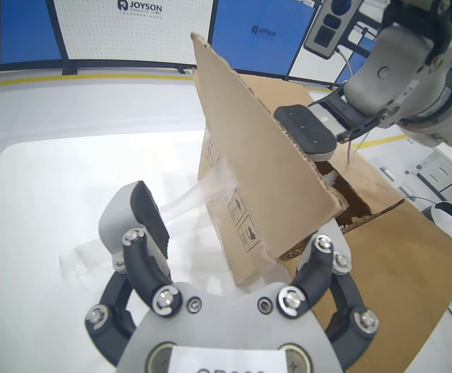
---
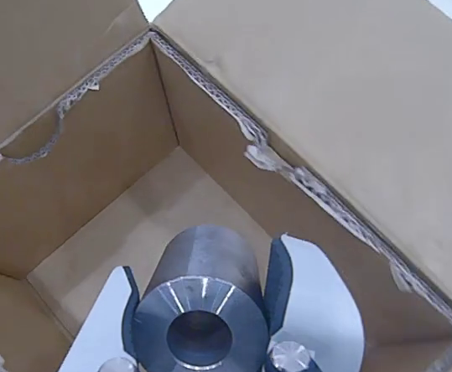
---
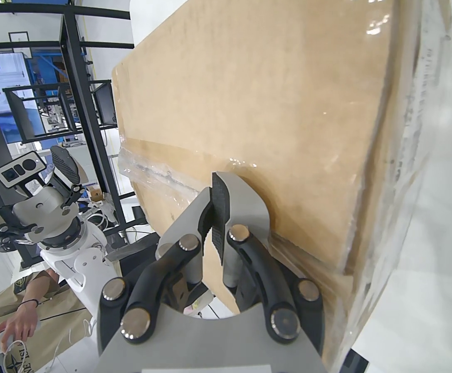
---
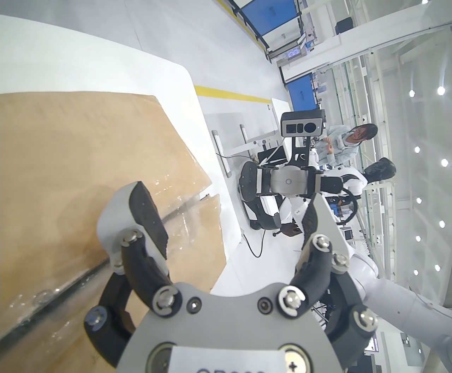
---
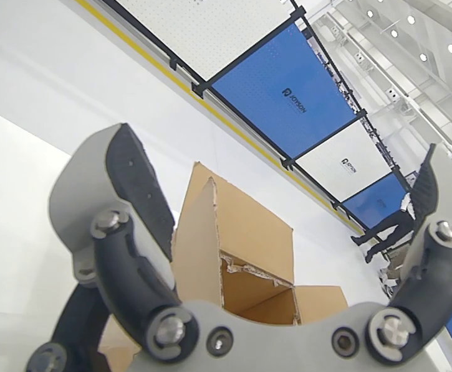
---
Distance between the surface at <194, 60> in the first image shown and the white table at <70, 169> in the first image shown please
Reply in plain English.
Straight-line distance, the surface at <194, 60> in the first image shown to the white table at <70, 169> in the first image shown: 2.39 m.
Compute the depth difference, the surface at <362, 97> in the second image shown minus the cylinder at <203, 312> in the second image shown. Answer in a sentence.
The difference in camera distance, the surface at <362, 97> in the second image shown minus the cylinder at <203, 312> in the second image shown, is 0.15 m.
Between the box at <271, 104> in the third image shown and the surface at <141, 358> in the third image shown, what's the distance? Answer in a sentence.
The surface at <141, 358> in the third image shown lies at a distance from the box at <271, 104> in the third image shown of about 0.10 m.
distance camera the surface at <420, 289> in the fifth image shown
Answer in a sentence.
The surface at <420, 289> in the fifth image shown appears at a camera distance of 0.07 m.
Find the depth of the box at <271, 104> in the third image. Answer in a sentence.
The box at <271, 104> in the third image has a depth from the camera of 0.09 m.
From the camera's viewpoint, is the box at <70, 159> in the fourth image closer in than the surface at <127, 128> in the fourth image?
yes
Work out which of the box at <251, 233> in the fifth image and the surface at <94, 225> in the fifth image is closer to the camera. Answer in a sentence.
Comparing the box at <251, 233> in the fifth image and the surface at <94, 225> in the fifth image, the smaller distance from the camera belongs to the surface at <94, 225> in the fifth image.
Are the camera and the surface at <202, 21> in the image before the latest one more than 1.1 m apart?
yes
